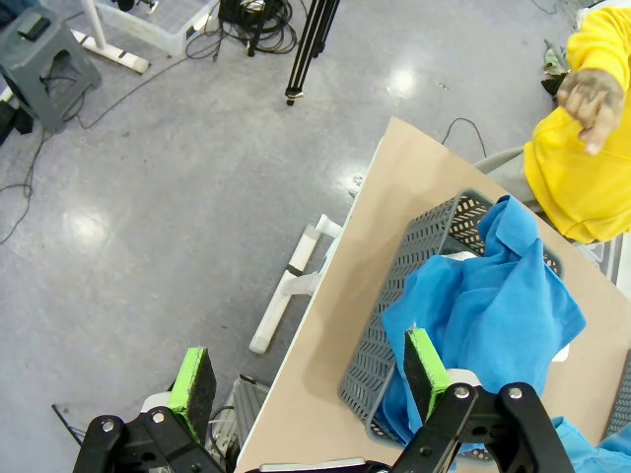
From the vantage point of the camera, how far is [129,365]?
1.14 meters

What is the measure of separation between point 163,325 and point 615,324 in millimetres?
1413

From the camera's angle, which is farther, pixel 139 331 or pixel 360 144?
pixel 360 144

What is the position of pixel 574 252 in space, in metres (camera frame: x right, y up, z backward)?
(0.540, -0.029, -0.605)

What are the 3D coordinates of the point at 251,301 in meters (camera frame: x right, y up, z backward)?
(-0.234, -0.229, -1.289)

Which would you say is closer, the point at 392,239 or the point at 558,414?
the point at 392,239

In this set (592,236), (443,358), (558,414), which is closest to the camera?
(443,358)

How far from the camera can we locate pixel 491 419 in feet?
0.28

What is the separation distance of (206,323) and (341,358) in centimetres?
90.7

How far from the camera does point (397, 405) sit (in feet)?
1.12

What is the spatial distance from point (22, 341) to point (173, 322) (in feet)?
2.22

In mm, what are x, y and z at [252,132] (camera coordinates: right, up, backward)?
(-252, 430, -1383)

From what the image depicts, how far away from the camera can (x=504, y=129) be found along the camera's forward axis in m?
1.75

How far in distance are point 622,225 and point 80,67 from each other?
1.86m

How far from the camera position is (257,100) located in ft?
4.62

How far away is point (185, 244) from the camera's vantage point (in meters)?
1.26

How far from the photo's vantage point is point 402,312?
0.31 metres

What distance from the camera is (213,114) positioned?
53.20 inches

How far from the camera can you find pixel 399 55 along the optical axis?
5.358 ft

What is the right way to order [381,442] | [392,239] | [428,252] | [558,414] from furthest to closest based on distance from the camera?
[558,414]
[392,239]
[428,252]
[381,442]

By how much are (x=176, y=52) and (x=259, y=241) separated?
916 mm

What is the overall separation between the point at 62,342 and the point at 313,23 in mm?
1444

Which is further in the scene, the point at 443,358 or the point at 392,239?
the point at 392,239
